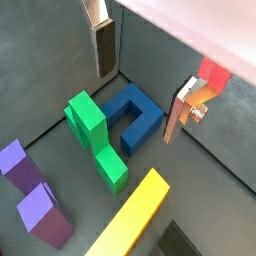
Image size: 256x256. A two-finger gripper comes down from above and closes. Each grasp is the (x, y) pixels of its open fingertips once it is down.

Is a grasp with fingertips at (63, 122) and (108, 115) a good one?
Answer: Yes

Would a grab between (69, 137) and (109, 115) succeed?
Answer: Yes

